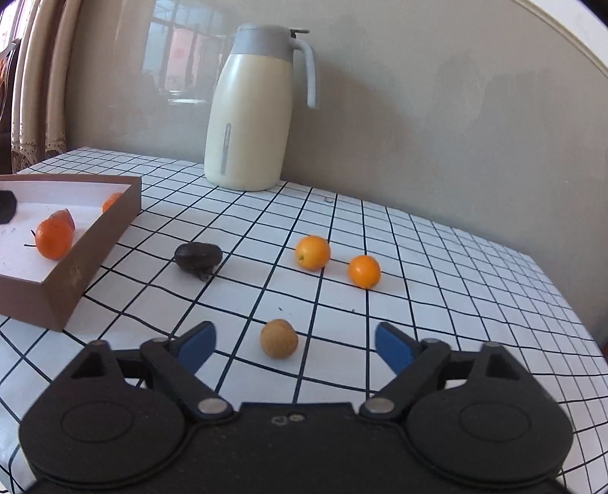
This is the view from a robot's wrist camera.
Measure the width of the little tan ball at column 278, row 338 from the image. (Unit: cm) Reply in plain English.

The physical width of the little tan ball at column 278, row 338 comes out to 2.5 cm.

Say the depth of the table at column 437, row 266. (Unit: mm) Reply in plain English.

The distance between the lens and the table at column 437, row 266 is 349 mm.

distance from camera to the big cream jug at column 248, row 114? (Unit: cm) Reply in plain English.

The depth of the big cream jug at column 248, row 114 is 36.7 cm.

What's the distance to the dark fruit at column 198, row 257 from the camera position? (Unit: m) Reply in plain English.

The dark fruit at column 198, row 257 sits 0.230 m from the camera.

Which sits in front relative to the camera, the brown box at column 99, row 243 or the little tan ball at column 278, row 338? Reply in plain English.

Checking the brown box at column 99, row 243 against the little tan ball at column 278, row 338, the one with less depth is the little tan ball.

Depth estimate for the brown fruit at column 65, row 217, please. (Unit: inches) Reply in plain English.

The brown fruit at column 65, row 217 sits 8.7 in from the camera.

